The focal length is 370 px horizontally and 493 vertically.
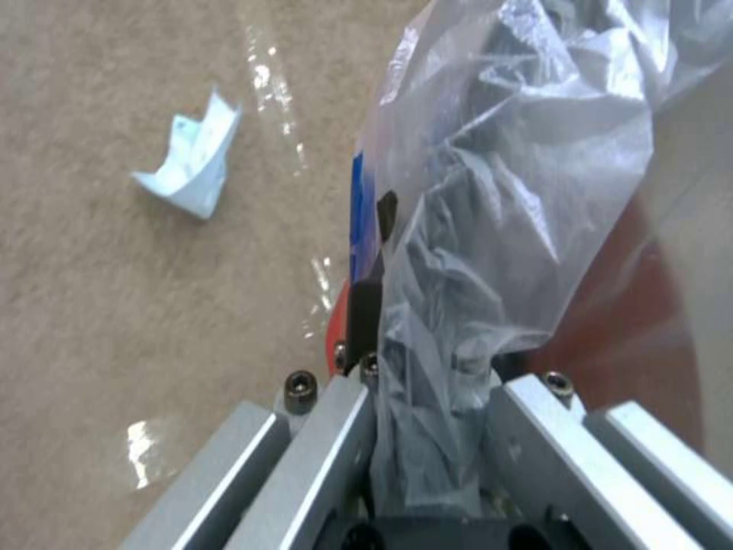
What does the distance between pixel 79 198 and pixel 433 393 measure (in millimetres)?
420

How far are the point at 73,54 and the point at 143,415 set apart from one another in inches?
12.07

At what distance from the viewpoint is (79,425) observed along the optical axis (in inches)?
12.67

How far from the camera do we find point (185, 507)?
64 millimetres

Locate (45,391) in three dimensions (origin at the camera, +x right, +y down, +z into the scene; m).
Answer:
(-0.282, 0.078, 0.321)

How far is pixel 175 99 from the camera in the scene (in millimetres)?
423

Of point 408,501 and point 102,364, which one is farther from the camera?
point 102,364

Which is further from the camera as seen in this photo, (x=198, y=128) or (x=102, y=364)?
(x=198, y=128)

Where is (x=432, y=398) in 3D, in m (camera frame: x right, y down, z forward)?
(0.016, 0.022, 0.089)

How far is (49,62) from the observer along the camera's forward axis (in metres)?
0.39

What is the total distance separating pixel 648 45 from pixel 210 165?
345mm

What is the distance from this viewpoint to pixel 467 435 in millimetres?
92

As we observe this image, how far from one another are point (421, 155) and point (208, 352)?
33.4 centimetres

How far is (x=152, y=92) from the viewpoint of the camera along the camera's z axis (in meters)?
0.42

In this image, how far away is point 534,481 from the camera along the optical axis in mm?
79

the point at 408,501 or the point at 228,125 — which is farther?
the point at 228,125

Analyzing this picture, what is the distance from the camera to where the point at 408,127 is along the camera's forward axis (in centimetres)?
10.2
